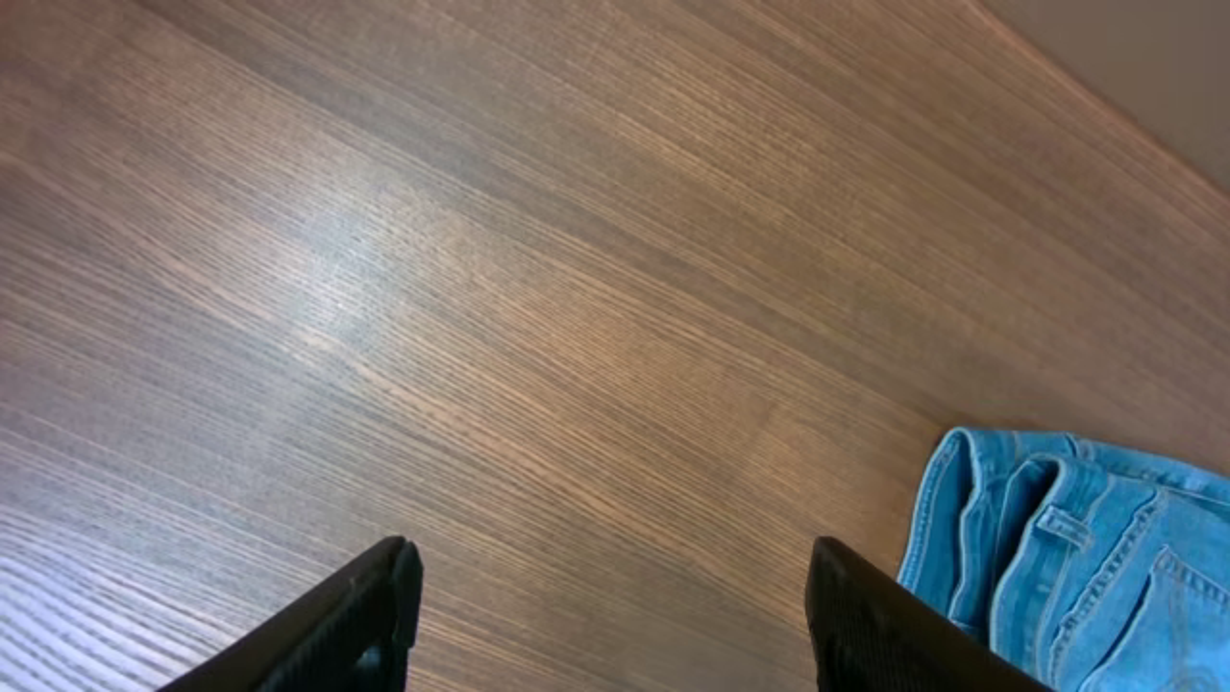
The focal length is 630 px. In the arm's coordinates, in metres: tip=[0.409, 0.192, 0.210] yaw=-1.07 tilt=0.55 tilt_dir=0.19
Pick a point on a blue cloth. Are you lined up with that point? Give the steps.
Blue cloth: pixel (1069, 546)
Spot straight below the gripper: (531, 443)
Offset right in the image ≈ 0.315 m
Offset up in the image ≈ -0.063 m
Image right, in the arm's axes = (cos(yaw), sin(yaw)) = (cos(-1.07), sin(-1.07)) = (0.480, -0.877)
Image up, in the arm's axes = (-sin(yaw), cos(yaw)) = (0.877, 0.480)
Move = offset right × image right + offset up × image up = 0.315 × (0.480, -0.877) + (-0.063) × (0.877, 0.480) = (0.096, -0.306) m
Target = tip + move = (0.409, 0.192) + (0.096, -0.306) = (0.505, -0.114) m
Length of the move = √(0.096² + (-0.306)²) = 0.321 m
Lined up (within 0.02 m)? 0.321 ≥ 0.02, so no
